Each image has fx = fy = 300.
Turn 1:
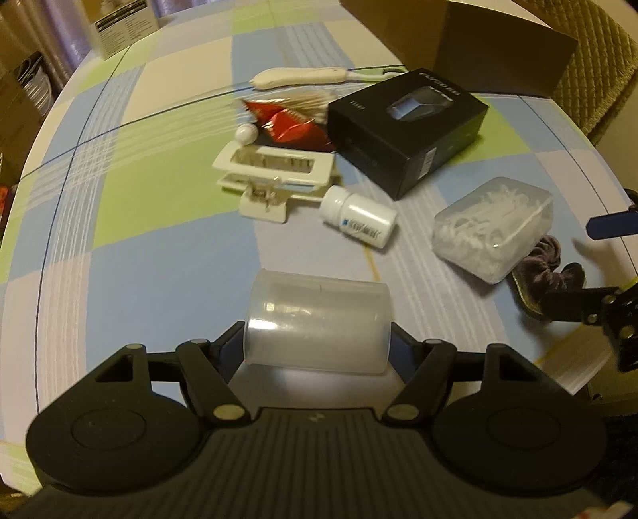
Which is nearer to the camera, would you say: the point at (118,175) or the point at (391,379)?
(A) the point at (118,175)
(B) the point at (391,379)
B
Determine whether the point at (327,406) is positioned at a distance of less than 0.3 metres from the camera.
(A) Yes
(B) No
A
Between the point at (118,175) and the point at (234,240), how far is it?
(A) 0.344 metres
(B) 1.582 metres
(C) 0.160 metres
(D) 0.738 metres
C
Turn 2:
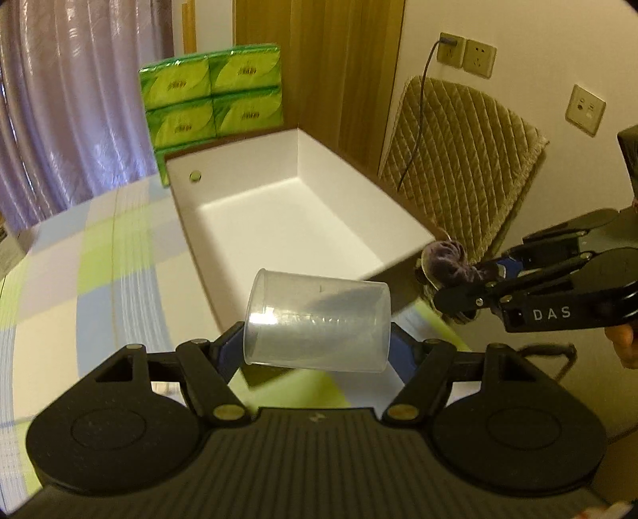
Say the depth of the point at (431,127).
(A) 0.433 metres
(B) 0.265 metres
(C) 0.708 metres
C
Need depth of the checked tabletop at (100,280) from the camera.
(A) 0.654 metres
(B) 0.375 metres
B
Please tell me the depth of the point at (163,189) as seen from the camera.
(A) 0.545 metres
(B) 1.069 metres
A
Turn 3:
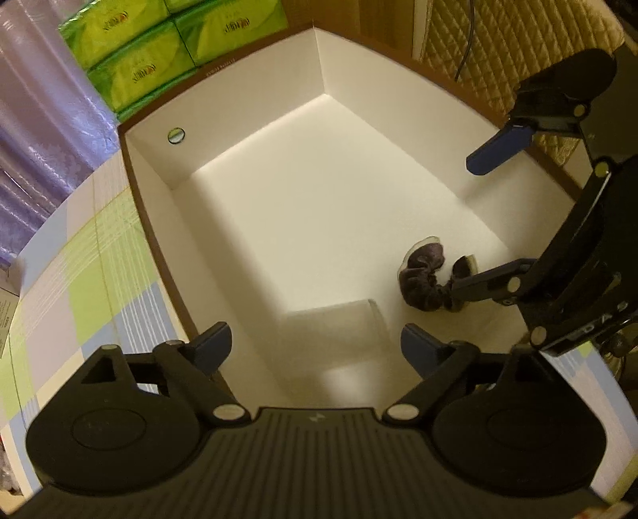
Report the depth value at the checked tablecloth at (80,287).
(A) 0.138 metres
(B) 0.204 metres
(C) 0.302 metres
C
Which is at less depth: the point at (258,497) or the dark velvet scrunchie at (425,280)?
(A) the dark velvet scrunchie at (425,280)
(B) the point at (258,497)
B
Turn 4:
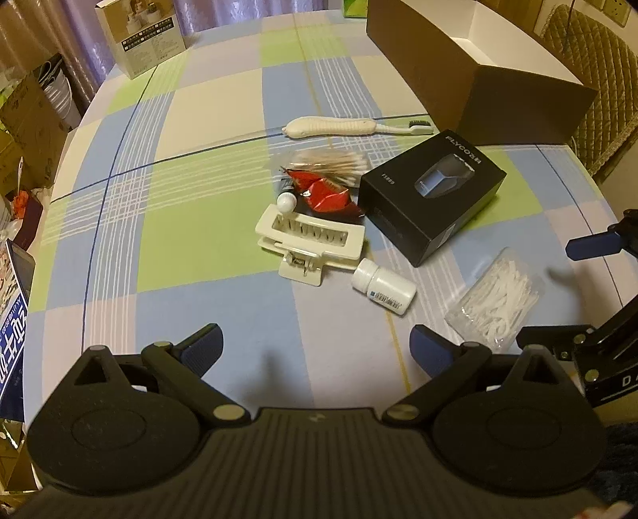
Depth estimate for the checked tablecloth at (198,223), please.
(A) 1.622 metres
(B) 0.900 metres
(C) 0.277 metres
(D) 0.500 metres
C
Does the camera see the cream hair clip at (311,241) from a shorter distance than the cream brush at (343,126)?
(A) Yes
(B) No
A
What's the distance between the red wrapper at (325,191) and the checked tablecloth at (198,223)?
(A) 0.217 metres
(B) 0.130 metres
B
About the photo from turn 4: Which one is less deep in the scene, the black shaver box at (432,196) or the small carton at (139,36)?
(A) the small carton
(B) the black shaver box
B
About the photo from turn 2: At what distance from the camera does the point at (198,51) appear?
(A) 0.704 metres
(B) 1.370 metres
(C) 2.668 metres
A
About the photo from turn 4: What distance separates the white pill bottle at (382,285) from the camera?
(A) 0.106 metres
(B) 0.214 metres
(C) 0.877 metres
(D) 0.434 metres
B
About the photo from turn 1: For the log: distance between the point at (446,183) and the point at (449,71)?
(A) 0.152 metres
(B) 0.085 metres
A
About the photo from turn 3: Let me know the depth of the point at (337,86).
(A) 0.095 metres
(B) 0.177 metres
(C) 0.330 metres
C
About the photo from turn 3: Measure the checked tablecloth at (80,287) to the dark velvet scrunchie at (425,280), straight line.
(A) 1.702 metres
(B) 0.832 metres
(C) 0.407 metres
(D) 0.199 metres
C
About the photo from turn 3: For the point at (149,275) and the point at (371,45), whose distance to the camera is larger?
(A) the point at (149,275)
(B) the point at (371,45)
A
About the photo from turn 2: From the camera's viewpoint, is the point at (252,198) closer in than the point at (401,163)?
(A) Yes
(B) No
A
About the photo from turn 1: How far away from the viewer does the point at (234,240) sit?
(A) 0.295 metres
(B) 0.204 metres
B
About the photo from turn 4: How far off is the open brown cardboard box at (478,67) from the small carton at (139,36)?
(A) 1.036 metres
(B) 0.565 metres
B
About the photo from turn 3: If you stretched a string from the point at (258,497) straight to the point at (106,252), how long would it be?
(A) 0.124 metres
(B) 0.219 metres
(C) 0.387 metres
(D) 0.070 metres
C
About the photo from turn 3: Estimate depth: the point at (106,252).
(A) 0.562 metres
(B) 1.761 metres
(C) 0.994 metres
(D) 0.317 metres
D
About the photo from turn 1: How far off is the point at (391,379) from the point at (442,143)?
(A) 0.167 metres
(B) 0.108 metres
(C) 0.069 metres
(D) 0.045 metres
A
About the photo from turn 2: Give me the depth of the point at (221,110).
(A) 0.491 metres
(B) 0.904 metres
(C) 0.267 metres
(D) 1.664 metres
A
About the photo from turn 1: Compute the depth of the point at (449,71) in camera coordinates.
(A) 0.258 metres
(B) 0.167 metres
A
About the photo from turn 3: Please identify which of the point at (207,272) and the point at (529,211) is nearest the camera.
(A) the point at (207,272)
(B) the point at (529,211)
B
